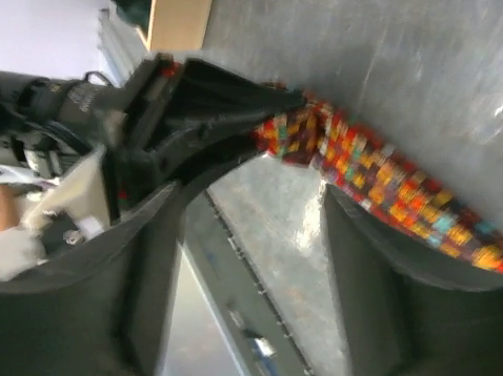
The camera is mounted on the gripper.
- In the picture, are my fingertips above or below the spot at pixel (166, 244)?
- The fingertips appear above the spot at pixel (166, 244) in the picture.
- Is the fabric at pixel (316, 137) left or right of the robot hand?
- My answer: right.
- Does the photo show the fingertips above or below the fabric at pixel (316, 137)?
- The fingertips appear below the fabric at pixel (316, 137) in the photo.
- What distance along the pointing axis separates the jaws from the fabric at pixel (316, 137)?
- Looks like 8.5 centimeters.
